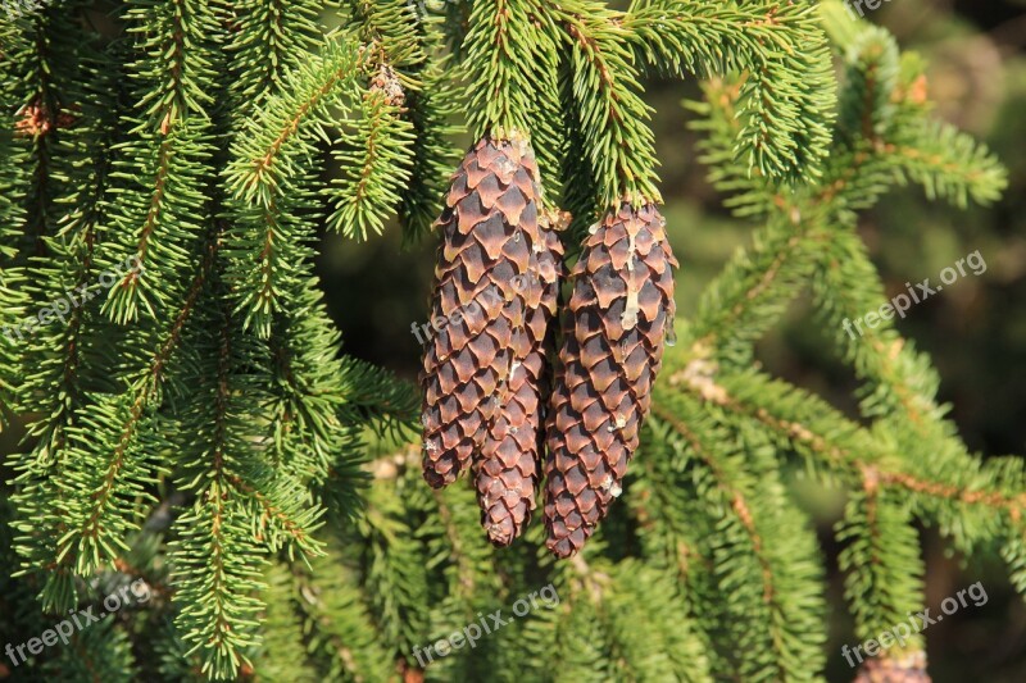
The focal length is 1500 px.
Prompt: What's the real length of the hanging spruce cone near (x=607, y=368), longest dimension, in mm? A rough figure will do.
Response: 125 mm.

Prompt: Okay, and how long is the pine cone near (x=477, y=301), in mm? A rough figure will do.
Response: 120 mm.

